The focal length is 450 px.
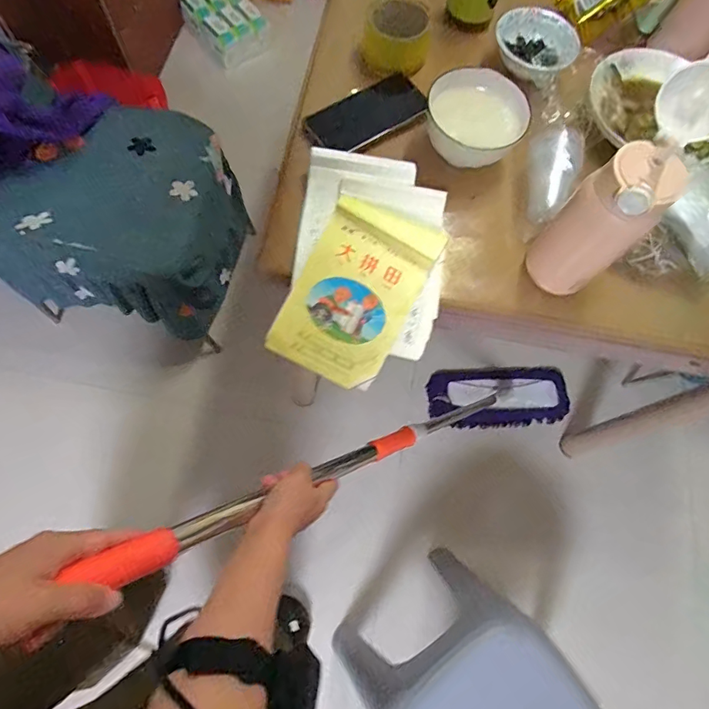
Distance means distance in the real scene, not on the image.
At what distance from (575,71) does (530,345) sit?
2.513 ft

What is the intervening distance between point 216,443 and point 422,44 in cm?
102.4

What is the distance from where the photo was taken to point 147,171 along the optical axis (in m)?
0.965

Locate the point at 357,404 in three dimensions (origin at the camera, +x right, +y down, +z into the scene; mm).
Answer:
(9, 140, 1257)

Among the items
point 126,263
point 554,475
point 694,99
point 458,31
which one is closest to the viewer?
point 694,99

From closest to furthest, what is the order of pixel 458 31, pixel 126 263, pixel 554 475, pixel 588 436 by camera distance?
1. pixel 458 31
2. pixel 126 263
3. pixel 588 436
4. pixel 554 475

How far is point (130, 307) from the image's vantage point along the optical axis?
1.049 meters

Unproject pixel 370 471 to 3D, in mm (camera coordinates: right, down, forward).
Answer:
(41, 304, 1180)

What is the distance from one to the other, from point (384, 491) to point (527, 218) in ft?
2.674

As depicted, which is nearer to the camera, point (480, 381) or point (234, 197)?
point (234, 197)

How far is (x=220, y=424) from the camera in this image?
4.111ft

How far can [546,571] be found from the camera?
47.88 inches

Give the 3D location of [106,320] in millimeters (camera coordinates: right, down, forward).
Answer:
(-710, -97, 1298)

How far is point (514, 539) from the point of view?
1.246 m

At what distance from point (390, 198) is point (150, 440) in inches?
39.66

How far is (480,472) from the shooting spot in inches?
49.60

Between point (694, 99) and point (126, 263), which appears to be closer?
point (694, 99)

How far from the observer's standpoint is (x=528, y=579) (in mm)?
1220

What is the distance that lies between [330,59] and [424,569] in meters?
1.041

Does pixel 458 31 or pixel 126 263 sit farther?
pixel 126 263

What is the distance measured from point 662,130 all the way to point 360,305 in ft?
1.055

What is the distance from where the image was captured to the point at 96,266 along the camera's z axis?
3.089ft

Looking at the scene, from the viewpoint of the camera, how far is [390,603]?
1.046 m
